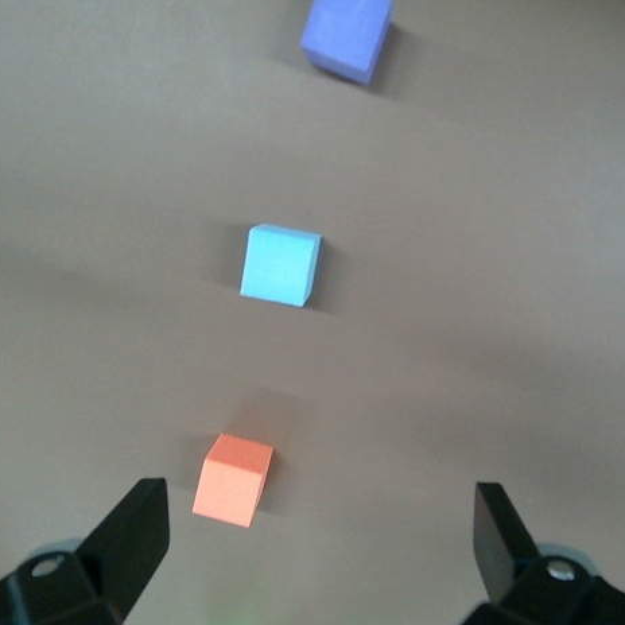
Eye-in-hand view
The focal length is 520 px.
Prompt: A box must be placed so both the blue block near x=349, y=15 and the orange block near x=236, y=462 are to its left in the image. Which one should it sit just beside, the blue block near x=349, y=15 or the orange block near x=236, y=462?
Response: The blue block.

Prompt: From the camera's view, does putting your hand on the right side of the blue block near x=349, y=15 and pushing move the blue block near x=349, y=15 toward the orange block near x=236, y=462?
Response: Yes.

